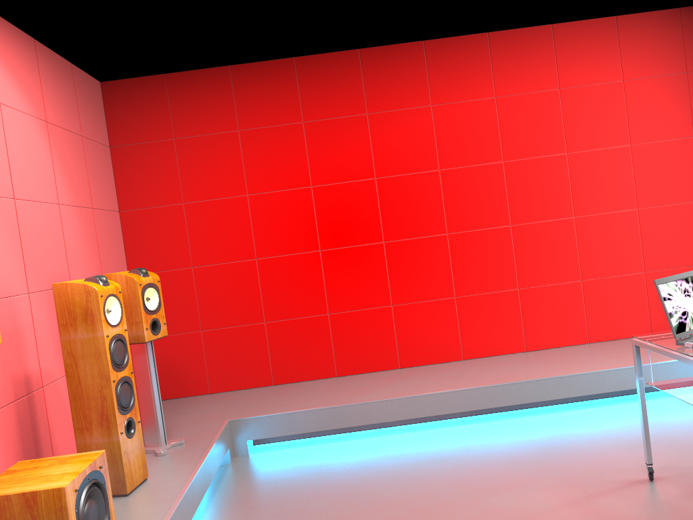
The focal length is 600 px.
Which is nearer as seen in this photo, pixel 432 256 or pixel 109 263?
pixel 109 263

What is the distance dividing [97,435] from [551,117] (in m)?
3.83

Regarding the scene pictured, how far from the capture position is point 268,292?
467 centimetres

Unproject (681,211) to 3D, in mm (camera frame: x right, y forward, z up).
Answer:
(2617, 4693, 378)

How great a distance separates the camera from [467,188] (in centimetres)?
466

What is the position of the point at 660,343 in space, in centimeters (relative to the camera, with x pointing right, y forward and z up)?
(137, 262, -36)

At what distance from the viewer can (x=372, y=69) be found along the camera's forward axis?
4.62 metres

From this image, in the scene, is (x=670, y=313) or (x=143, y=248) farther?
(x=143, y=248)

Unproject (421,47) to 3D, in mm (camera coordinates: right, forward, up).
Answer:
(576, 4620, 1633)

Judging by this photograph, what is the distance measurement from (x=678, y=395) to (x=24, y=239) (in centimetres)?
325

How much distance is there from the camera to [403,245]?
15.3 ft

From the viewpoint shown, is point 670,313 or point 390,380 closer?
point 670,313

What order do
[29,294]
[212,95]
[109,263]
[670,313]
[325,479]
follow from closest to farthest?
[670,313] → [29,294] → [325,479] → [109,263] → [212,95]

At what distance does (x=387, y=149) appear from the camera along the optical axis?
4.64m

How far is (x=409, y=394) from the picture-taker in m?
3.95

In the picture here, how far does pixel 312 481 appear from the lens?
132 inches

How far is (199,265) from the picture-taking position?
15.3 ft

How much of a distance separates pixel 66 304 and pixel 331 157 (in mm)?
2399

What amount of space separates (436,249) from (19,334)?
9.56 feet

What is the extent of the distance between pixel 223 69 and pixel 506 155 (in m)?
2.28

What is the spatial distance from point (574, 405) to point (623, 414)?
0.35 m

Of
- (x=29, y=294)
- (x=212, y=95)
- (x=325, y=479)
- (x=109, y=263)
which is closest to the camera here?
(x=29, y=294)

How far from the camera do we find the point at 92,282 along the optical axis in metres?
2.86
